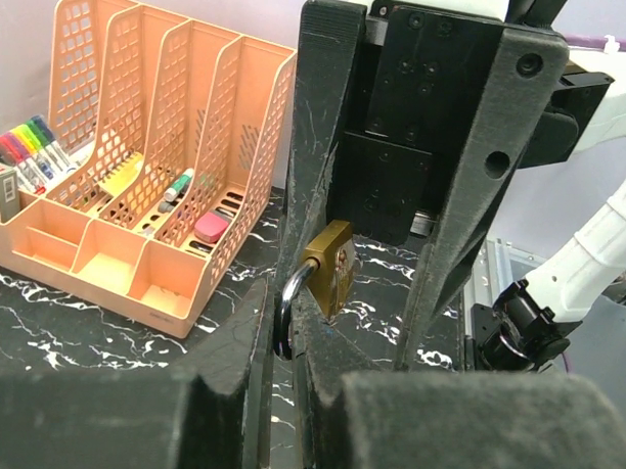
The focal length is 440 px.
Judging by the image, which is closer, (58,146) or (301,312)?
(301,312)

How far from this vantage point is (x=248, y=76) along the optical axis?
65.7cm

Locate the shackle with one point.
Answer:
(286, 307)

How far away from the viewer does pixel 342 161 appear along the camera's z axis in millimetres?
192

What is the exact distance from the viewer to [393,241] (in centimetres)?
20.6

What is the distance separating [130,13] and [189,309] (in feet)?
1.407

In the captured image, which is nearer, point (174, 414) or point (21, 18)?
point (174, 414)

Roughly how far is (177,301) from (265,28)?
448 millimetres

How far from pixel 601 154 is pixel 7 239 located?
87.6 centimetres

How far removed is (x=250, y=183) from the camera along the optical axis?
0.622m

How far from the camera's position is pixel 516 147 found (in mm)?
151

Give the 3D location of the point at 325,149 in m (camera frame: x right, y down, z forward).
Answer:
(0.004, -0.031, 0.161)

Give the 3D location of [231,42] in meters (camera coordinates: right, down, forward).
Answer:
(-0.112, -0.263, 0.601)

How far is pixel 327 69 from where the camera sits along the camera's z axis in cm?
15.9

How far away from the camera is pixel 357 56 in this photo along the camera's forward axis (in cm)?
16.4

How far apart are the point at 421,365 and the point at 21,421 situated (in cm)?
62.6

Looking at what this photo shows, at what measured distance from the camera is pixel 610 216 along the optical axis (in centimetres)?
46.4

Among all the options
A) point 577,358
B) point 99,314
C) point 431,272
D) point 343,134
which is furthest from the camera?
point 577,358
